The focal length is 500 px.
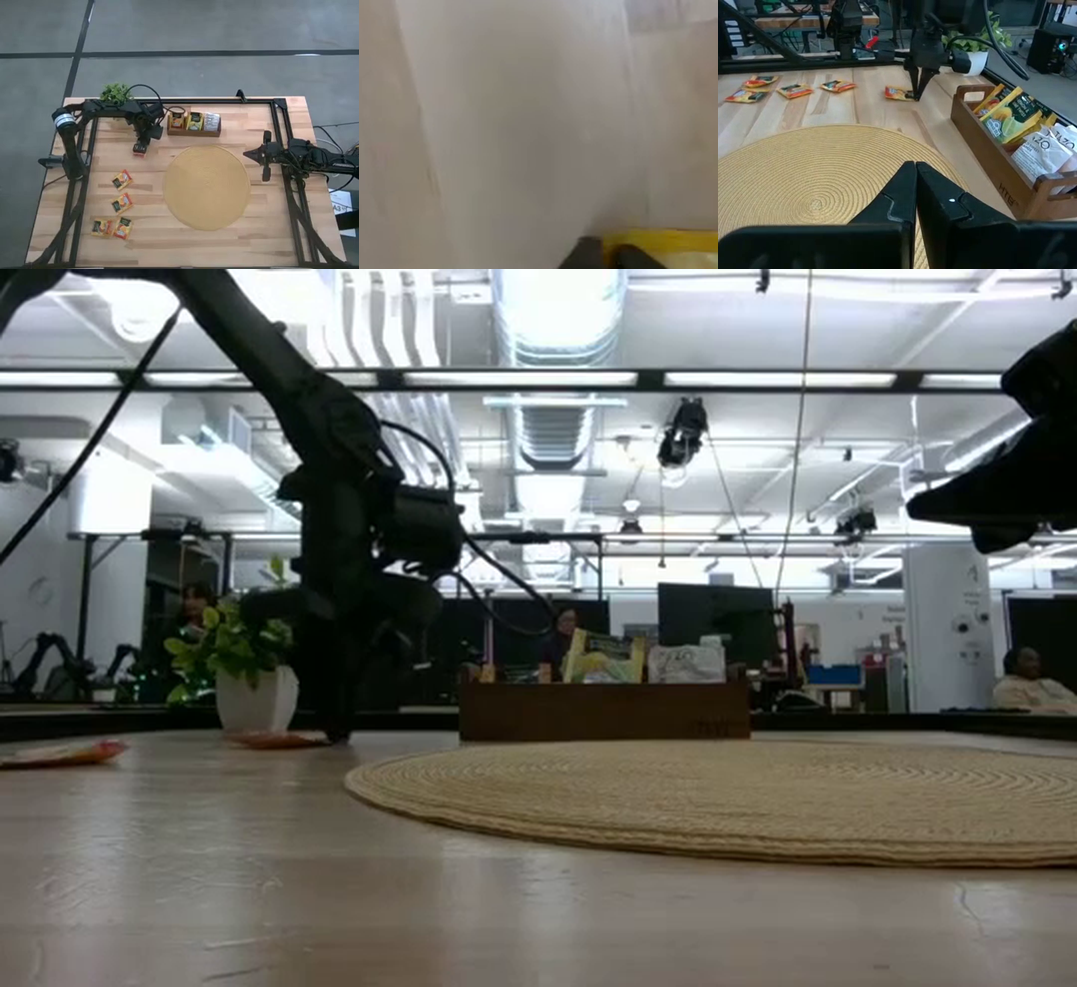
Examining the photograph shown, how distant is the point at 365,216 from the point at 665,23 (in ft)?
0.257

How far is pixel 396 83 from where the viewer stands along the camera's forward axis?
10.9 cm

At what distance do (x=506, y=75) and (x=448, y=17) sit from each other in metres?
0.017

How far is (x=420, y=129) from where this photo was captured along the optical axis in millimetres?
111

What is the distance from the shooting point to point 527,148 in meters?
0.109

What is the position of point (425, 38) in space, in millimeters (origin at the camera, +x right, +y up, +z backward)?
(-23, 20, -107)

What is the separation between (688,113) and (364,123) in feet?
0.231

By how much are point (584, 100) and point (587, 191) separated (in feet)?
0.066

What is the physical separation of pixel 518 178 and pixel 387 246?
3.5 cm

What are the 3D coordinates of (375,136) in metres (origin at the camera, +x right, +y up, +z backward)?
(-0.036, -0.001, -0.112)

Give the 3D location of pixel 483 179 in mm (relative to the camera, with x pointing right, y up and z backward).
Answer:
(-12, -10, -111)

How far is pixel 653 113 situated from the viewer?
105mm

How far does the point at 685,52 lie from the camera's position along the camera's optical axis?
0.338ft

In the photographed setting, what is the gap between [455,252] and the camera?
0.375 ft

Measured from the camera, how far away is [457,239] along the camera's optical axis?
11.4 centimetres

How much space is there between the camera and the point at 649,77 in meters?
0.104

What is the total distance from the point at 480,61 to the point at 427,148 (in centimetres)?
2.3

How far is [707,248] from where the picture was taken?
10.3cm
